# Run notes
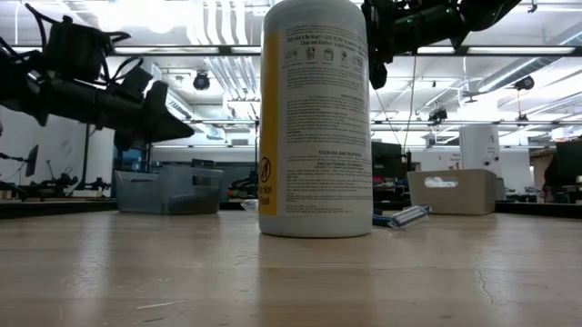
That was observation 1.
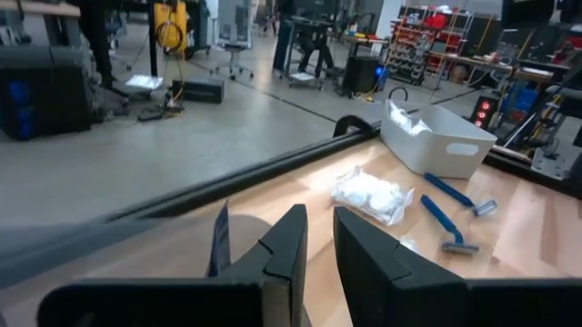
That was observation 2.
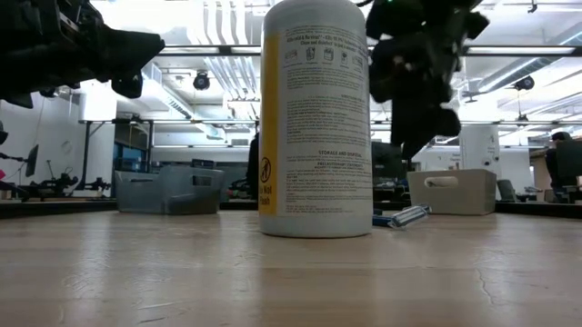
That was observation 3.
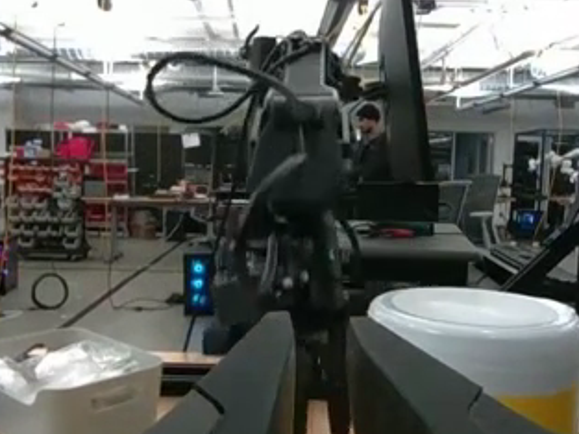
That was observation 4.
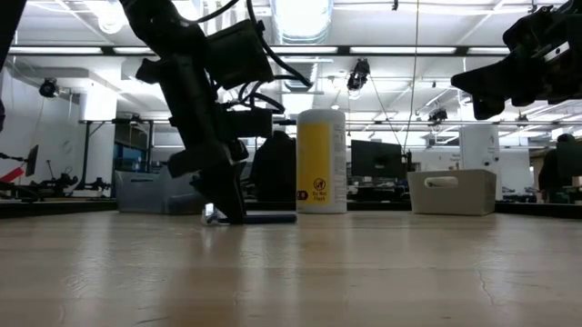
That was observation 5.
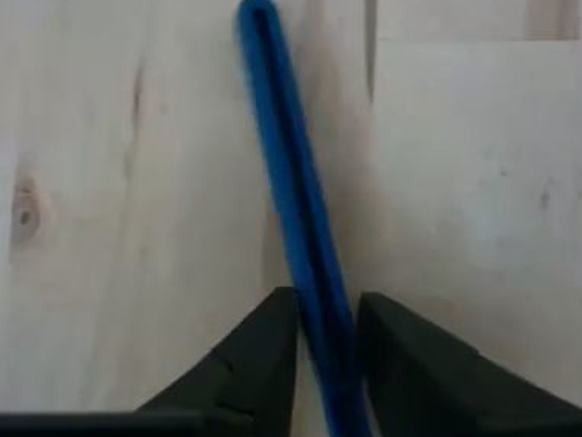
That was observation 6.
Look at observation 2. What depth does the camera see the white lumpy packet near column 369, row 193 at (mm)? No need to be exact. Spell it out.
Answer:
Three hundred eighty-five millimetres
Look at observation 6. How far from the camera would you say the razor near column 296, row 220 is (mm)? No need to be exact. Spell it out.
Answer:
Ninety-nine millimetres
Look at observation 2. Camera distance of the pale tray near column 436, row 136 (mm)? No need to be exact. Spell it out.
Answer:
Four hundred sixty-nine millimetres
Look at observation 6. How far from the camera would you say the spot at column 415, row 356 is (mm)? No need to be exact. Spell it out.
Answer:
Seventy-five millimetres
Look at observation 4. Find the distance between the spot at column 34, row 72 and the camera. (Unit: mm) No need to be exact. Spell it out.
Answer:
Four thousand two hundred thirty-five millimetres
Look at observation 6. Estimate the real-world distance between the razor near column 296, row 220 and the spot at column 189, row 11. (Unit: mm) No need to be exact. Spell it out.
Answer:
Fifty-three millimetres
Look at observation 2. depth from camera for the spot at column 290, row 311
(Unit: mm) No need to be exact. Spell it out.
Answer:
Sixty millimetres
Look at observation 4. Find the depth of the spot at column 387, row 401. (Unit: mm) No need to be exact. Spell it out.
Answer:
Eighty millimetres
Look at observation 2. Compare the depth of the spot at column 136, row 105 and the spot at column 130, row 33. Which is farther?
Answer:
The spot at column 130, row 33
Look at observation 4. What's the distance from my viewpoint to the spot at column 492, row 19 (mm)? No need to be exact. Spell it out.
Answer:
Four thousand one hundred forty-four millimetres
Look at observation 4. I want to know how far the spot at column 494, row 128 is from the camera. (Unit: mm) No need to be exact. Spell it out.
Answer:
Four thousand two hundred eighty-three millimetres
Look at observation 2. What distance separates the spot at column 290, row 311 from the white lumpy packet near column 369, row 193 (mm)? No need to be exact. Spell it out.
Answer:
Three hundred forty-one millimetres
